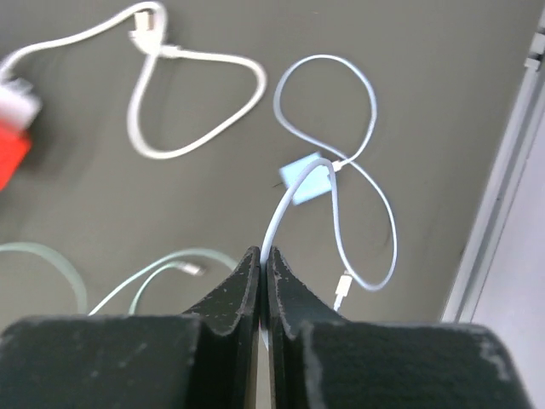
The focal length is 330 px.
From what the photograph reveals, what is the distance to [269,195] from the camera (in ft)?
1.20

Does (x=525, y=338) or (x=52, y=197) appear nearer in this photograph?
(x=525, y=338)

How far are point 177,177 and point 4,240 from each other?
217mm

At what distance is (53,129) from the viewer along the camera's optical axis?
0.38m

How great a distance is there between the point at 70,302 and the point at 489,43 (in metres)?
0.54

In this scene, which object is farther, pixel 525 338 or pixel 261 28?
pixel 261 28

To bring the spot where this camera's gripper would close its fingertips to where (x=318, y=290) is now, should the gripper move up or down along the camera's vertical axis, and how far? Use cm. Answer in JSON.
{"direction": "down", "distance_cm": 7.1}

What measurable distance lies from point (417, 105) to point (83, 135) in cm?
37.5

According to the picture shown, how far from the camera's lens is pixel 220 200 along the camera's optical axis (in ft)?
1.21

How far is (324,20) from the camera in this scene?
364mm

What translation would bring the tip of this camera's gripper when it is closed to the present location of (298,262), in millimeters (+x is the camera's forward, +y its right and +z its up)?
(214, 32, -40)

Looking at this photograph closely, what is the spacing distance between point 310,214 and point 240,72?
17.4cm

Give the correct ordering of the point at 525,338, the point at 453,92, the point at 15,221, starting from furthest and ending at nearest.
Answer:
1. the point at 15,221
2. the point at 453,92
3. the point at 525,338

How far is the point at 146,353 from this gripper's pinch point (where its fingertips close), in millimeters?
118

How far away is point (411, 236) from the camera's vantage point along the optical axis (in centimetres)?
35.7

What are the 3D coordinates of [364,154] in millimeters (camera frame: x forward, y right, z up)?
(360, 99, 57)

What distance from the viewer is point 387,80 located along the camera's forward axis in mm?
359

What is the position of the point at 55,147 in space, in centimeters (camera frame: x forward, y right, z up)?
(38.0, -25.0, 6.8)

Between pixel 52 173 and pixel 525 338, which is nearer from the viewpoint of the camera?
pixel 525 338

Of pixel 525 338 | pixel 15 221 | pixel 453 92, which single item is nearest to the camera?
pixel 525 338

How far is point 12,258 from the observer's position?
0.38 meters

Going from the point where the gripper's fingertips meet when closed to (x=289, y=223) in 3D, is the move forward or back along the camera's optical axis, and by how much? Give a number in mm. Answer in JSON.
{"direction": "forward", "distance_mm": 215}

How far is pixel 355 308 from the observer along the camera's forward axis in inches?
14.17

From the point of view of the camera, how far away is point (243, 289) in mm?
94

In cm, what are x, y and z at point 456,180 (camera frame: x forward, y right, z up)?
(35.5, 19.7, 2.9)

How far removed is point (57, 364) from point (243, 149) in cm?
34.6

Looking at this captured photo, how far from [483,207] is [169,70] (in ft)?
1.24
